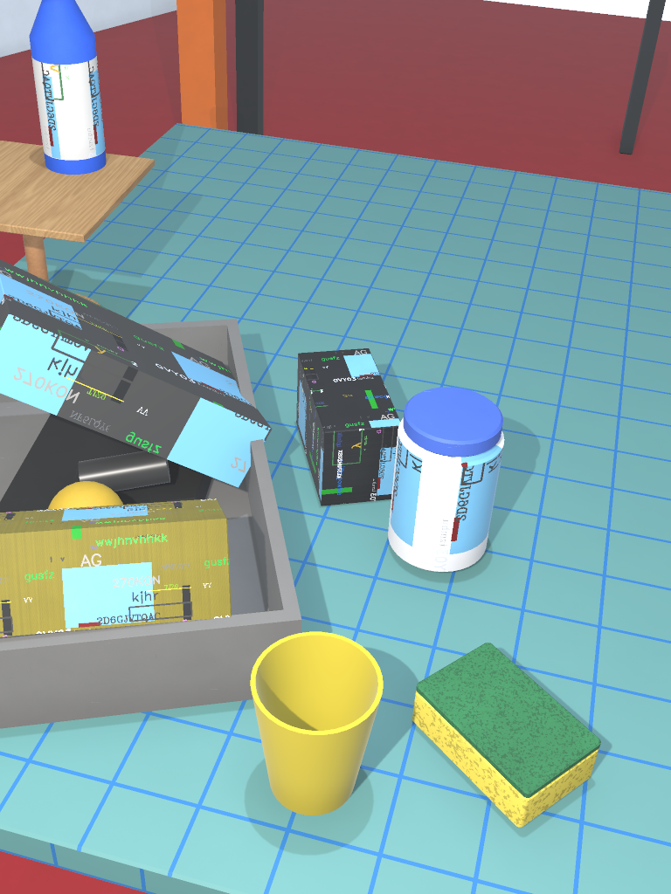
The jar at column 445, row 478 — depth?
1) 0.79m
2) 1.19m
1
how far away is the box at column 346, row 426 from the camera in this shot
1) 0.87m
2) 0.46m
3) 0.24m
1
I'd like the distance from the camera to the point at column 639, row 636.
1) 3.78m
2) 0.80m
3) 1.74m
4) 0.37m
2
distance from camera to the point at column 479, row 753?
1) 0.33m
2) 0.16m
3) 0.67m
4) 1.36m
3
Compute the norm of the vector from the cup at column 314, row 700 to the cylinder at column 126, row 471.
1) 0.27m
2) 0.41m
1
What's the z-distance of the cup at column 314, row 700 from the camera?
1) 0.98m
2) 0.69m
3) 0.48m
2
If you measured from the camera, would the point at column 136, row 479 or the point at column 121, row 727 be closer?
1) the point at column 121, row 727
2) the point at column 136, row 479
1
